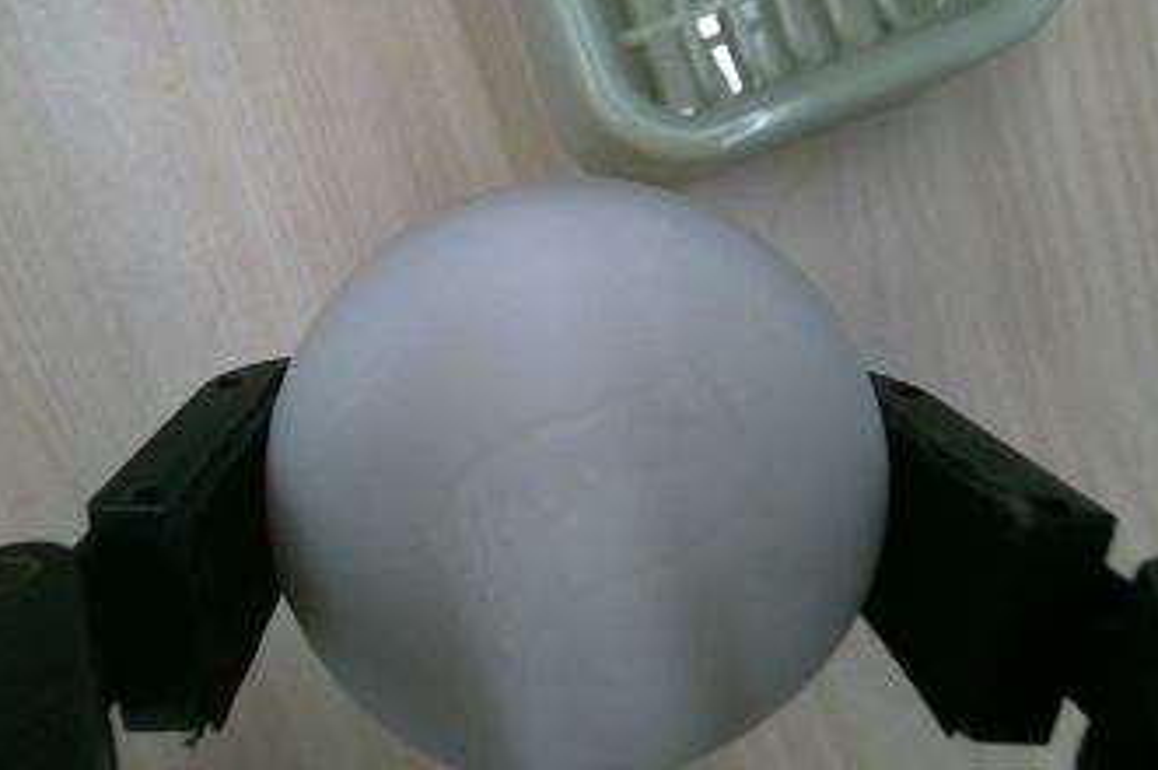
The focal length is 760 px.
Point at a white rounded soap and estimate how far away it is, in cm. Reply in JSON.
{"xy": [579, 446], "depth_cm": 6.8}
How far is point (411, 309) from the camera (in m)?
0.07
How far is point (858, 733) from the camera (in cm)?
16.9
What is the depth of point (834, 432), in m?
0.07
